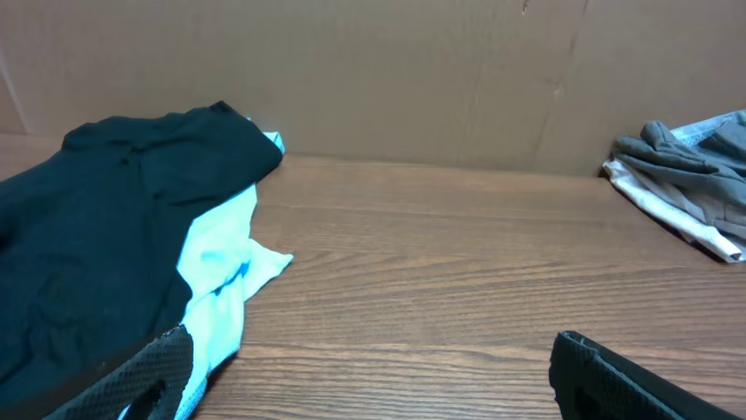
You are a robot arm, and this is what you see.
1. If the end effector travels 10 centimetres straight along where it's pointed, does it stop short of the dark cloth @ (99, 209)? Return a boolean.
true
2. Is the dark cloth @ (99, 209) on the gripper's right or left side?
left
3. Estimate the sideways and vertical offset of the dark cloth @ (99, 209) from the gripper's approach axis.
left 25.7 centimetres and down 8.1 centimetres
